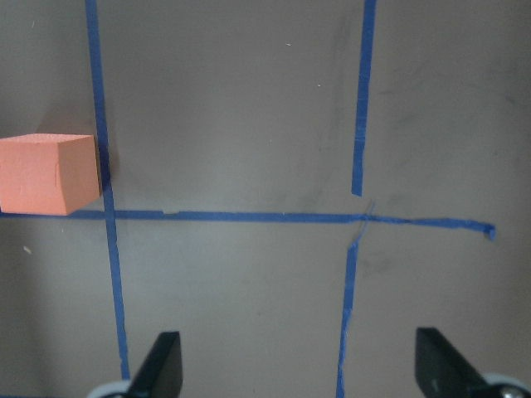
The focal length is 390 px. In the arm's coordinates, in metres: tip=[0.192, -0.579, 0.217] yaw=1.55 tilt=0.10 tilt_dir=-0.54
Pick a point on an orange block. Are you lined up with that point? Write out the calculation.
Orange block: at (48, 170)
Where the gripper would land: (292, 217)
Gap right in the image: about -0.199 m
Gap up in the image: about 0.056 m
Image right, in the arm's axes = (cos(yaw), sin(yaw)) = (cos(1.55), sin(1.55)) = (0.021, 1.000)
Image up, in the arm's axes = (-sin(yaw), cos(yaw)) = (-1.000, 0.021)
Move = gap right * image right + gap up * image up = -0.199 * (0.021, 1.000) + 0.056 * (-1.000, 0.021) = (-0.060, -0.198) m
Goal = tip + move = (0.192, -0.579) + (-0.060, -0.198) = (0.132, -0.777) m
Length of the move = sqrt((-0.060)^2 + (-0.198)^2) = 0.207 m
Lined up (within 0.02 m)? 0.207 >= 0.02, so no
